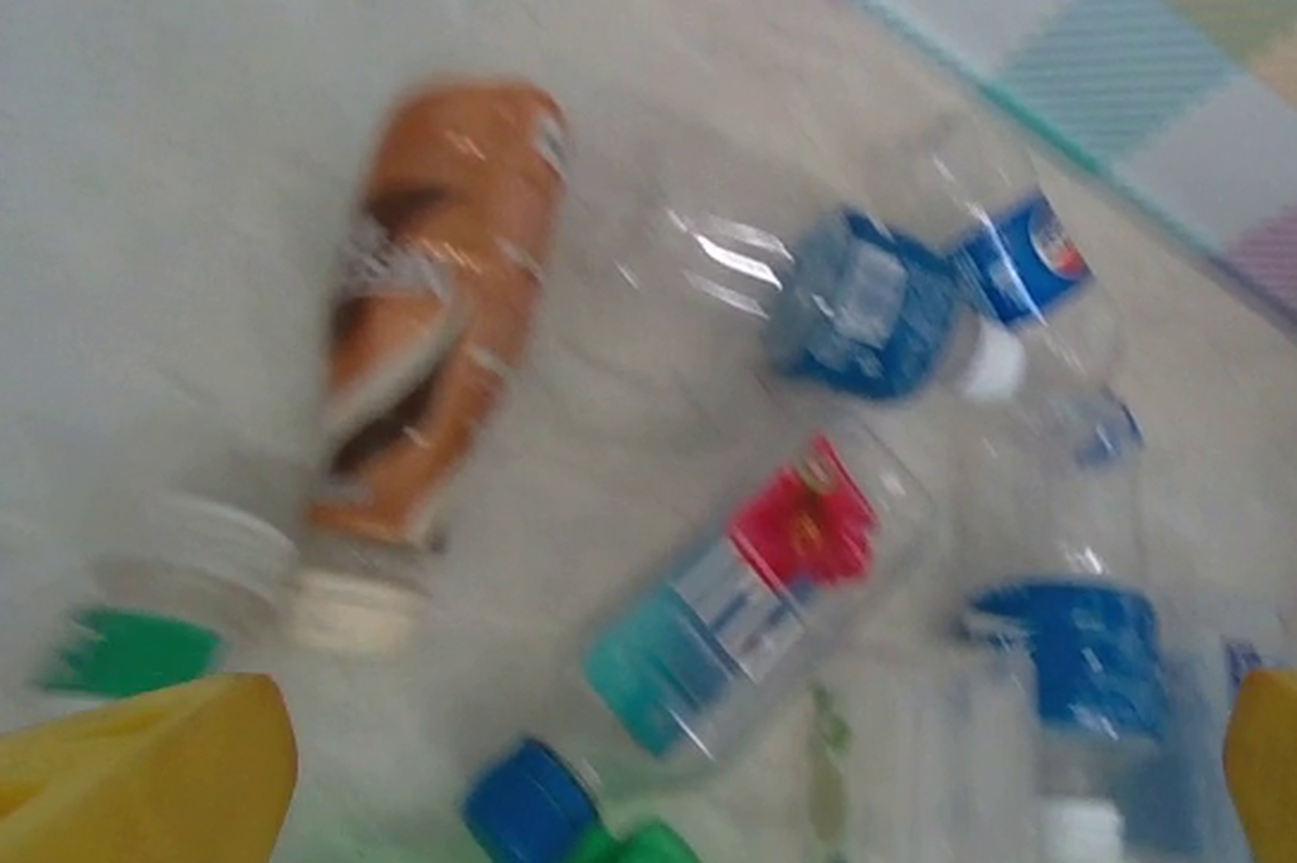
Q: Would the blue-labelled bottle at x=697, y=654 go between two walls 3 centimetres apart? Reply YES or NO.
A: NO
Q: Compute the real length of the blue-labelled bottle at x=697, y=654. Use cm.
A: ~16.6 centimetres
Q: Tell me how far into the scene the blue-labelled bottle at x=697, y=654 sits, measured from the camera. Use cm.
A: ~24.7 centimetres
